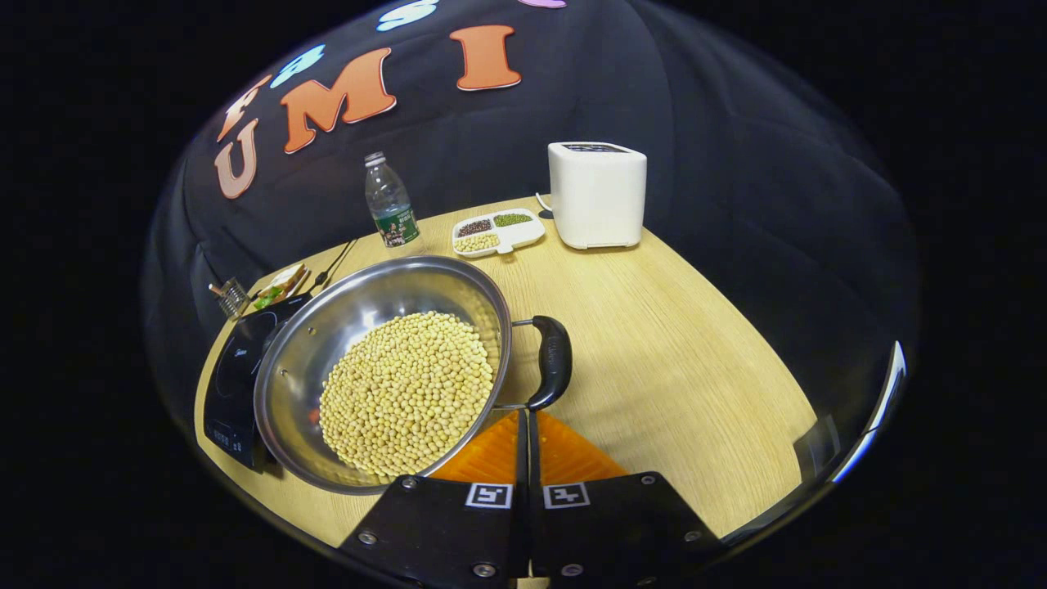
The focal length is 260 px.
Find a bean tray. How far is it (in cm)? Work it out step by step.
Position in the image: (499, 231)
Edges: (451, 243), (542, 223)
Apparent size = √((542 - 451)² + (243 - 223)²) = 93 px
Actual size ≈ 16.0 cm
Depth = focal length × actual size / apparent size = 260 × 16.0 / 93 = 44.7 cm
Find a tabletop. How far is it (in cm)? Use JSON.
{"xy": [679, 343], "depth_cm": 21.8}
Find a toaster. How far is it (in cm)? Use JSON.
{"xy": [597, 195], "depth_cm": 30.6}
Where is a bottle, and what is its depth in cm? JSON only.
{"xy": [389, 200], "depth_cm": 30.6}
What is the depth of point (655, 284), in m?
0.293
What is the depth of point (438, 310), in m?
0.286
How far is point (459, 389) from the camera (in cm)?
20.7
